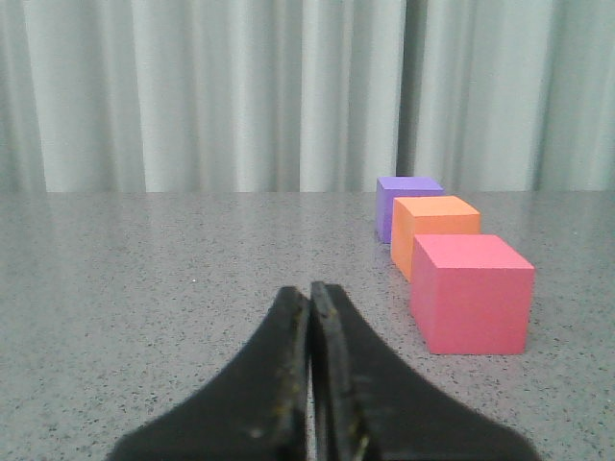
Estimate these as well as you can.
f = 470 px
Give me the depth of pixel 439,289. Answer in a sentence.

The depth is 29.0 centimetres.

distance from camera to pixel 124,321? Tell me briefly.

34.0 centimetres or so.

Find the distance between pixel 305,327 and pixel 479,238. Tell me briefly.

Roughly 26.4 centimetres.

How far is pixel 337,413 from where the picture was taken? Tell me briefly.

Roughly 7.5 centimetres from the viewpoint.

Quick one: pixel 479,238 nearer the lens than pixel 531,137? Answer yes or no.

Yes.

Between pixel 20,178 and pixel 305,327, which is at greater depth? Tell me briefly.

pixel 20,178

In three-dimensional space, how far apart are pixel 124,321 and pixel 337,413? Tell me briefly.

Looks like 30.2 centimetres.

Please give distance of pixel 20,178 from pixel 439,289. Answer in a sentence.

That's roughly 67.9 centimetres.

